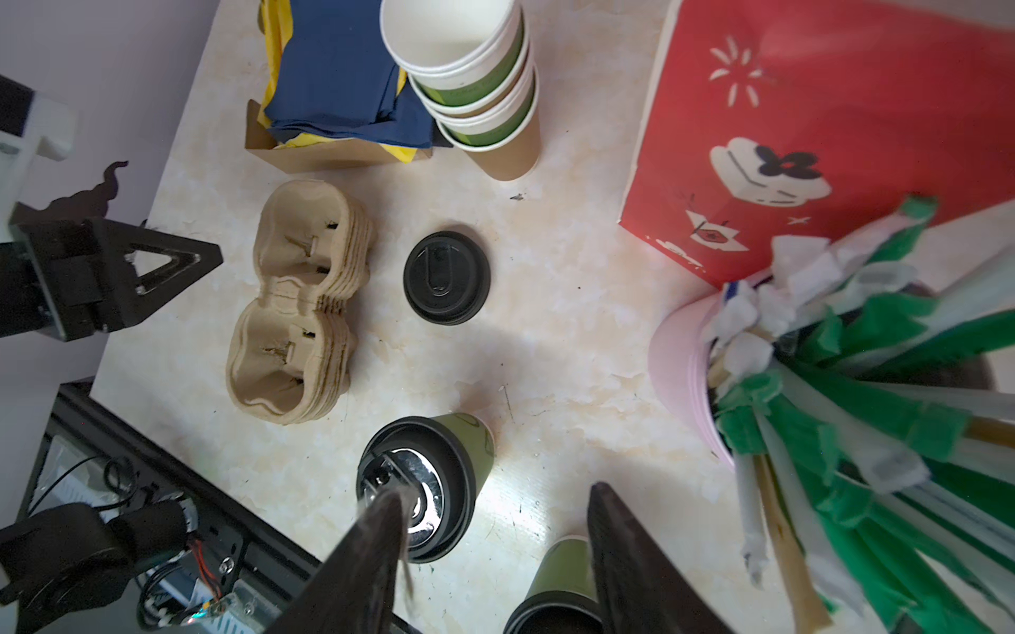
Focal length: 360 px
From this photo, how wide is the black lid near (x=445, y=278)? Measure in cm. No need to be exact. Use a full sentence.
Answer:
In reality, the black lid near (x=445, y=278) is 9 centimetres wide.
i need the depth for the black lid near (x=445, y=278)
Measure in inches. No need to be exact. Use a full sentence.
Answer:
The depth of the black lid near (x=445, y=278) is 14 inches.
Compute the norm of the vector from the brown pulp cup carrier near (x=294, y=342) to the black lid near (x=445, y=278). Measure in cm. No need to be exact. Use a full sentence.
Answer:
Between the brown pulp cup carrier near (x=294, y=342) and the black lid near (x=445, y=278), the distance is 18 centimetres.
